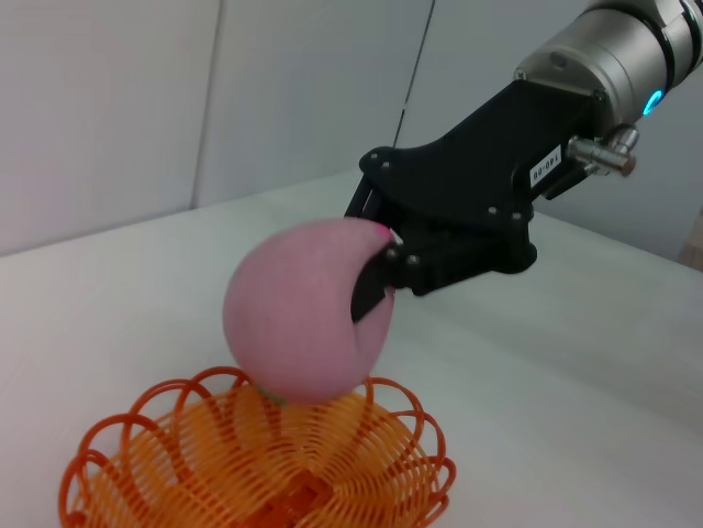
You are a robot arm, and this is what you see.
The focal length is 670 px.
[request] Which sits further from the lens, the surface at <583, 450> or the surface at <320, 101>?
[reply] The surface at <320, 101> is farther.
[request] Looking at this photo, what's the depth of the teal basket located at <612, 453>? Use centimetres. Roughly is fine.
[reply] The camera can't see the teal basket from here.
